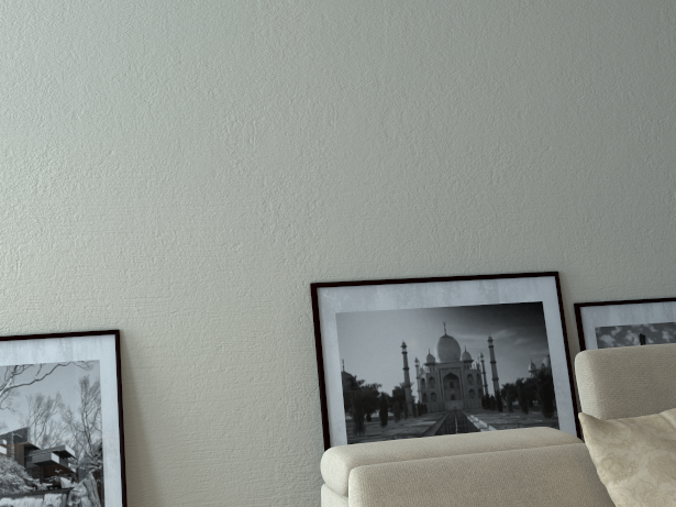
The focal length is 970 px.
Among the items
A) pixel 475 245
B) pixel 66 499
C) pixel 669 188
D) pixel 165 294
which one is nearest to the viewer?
pixel 66 499

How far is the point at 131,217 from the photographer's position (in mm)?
3974

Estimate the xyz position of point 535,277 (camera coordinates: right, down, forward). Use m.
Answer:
(0.90, 0.11, 4.50)

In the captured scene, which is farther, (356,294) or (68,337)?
(356,294)

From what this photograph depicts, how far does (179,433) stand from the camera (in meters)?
4.03

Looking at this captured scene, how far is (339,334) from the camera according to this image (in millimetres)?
4177

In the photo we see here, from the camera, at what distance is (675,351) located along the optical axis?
302 centimetres

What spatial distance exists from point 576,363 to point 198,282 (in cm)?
169

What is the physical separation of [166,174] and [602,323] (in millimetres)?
2120

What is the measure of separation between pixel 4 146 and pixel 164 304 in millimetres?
898

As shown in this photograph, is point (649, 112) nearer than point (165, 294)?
No

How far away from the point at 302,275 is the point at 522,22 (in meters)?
1.57

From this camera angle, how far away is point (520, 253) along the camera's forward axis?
449cm

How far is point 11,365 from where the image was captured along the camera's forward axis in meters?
3.80

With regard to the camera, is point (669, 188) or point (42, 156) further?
point (669, 188)

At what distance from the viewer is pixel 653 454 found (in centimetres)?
269

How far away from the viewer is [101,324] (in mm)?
3937

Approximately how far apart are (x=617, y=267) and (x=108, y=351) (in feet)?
7.79

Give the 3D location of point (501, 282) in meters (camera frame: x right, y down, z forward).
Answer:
(0.74, 0.13, 4.44)

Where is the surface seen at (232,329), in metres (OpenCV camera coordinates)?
(-0.44, 0.32, 4.10)

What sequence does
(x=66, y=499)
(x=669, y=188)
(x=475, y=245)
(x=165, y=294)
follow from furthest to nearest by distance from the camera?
(x=669, y=188)
(x=475, y=245)
(x=165, y=294)
(x=66, y=499)

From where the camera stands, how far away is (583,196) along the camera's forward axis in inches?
181

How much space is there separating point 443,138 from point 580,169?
2.31 feet
